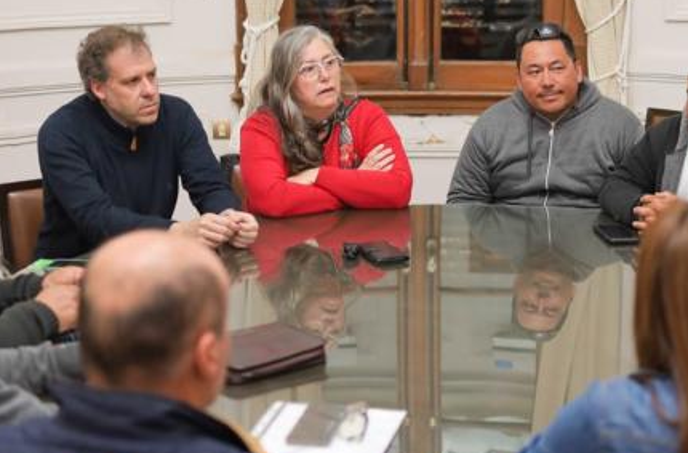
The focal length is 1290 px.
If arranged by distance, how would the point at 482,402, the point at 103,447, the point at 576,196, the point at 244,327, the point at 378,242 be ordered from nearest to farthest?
the point at 103,447 < the point at 482,402 < the point at 244,327 < the point at 378,242 < the point at 576,196

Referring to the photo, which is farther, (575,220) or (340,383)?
(575,220)

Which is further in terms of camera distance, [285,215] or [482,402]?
[285,215]

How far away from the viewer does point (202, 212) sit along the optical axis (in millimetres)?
3842

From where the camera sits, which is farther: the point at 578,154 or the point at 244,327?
the point at 578,154

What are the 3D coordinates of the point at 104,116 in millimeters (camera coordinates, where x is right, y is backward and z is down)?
(-678, -3740, -313)

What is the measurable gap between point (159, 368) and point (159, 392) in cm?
3

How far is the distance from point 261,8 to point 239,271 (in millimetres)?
2812

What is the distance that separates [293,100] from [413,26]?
223 cm

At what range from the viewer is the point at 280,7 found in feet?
19.1

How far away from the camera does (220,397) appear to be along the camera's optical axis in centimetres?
221

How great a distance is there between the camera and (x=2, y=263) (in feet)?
12.6

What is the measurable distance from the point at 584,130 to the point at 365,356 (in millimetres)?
1751

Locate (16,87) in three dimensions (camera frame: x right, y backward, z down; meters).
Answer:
(-1.37, -5.56, -0.58)

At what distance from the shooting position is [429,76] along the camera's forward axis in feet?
19.4

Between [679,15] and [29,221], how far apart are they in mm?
3058

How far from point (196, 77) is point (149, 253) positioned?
14.4 ft

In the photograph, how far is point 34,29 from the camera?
5545 mm

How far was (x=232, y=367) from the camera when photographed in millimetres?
2298

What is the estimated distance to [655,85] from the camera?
5.65m

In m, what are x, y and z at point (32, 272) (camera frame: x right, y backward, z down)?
(-0.73, -3.08, 0.11)

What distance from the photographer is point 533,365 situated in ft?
7.81

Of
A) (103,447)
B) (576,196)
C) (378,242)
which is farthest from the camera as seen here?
(576,196)
